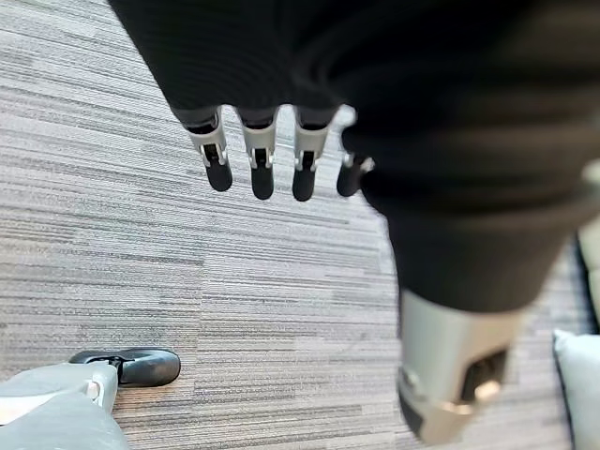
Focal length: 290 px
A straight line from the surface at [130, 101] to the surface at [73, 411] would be 60 centimetres long.
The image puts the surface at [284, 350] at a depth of 63 centimetres.
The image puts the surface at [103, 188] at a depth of 56 centimetres.
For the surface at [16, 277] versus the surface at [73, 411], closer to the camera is the surface at [73, 411].
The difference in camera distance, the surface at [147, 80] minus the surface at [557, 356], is -35 centimetres.
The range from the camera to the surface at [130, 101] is 61 centimetres.
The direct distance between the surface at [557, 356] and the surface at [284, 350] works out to 96 centimetres.
